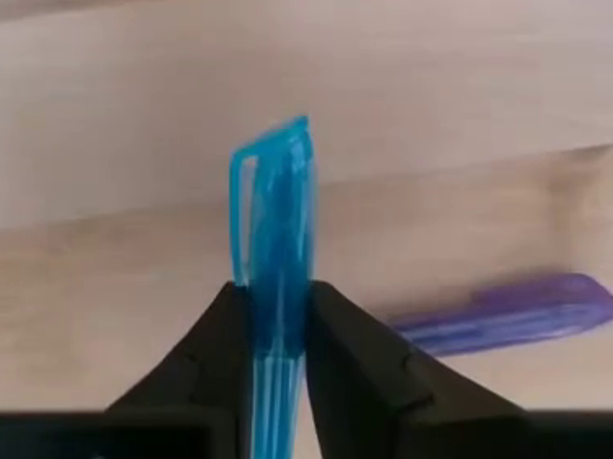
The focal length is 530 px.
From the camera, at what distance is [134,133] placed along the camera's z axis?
0.120 m

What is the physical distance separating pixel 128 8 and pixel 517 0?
0.281 feet

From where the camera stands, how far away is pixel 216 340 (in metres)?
0.077

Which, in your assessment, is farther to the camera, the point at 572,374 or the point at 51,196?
the point at 572,374

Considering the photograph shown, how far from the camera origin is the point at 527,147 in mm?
137

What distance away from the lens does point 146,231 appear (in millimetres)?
130

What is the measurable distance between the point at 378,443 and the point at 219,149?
0.260 ft

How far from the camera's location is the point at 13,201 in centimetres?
12.1

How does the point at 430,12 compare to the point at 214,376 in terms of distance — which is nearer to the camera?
the point at 214,376

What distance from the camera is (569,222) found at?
14.8cm

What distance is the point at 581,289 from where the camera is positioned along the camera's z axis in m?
0.151

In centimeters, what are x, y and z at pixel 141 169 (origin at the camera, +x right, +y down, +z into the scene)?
(-4.0, -1.5, 12.3)

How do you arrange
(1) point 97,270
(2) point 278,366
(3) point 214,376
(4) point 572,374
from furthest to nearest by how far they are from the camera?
(4) point 572,374, (1) point 97,270, (2) point 278,366, (3) point 214,376

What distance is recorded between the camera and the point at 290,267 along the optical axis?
10.0cm

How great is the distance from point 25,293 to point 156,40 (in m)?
0.074

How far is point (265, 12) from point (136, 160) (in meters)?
0.045

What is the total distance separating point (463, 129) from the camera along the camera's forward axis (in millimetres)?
133

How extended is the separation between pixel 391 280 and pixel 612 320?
0.222 feet

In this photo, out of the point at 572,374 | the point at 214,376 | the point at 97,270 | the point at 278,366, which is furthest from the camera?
the point at 572,374

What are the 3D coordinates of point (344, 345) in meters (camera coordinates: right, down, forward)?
(0.005, 0.017, 0.078)

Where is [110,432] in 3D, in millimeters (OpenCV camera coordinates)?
(-13, 13, 34)

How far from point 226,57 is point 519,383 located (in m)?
0.127

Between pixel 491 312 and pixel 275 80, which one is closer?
pixel 275 80
